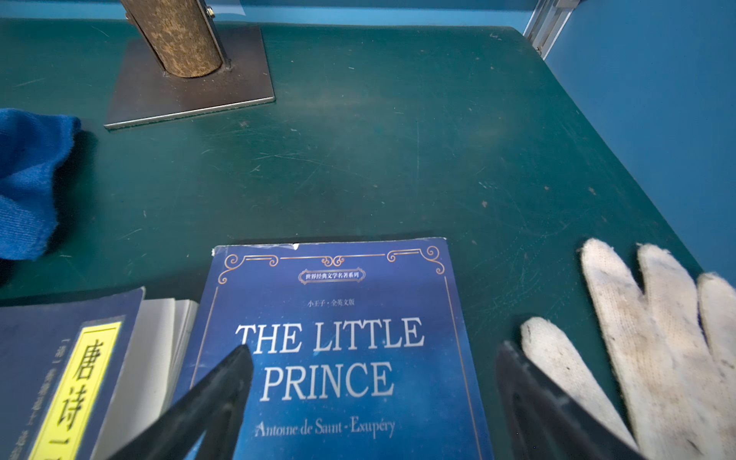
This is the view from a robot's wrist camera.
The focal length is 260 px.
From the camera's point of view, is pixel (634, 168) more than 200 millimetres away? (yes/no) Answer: yes
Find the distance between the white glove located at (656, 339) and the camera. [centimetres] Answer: 15.4 centimetres
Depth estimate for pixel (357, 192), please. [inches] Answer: 8.3 inches
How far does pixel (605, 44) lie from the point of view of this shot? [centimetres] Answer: 30.8 centimetres
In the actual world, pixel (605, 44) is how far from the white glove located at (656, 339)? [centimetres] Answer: 32.7 centimetres
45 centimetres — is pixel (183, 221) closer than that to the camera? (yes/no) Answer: yes
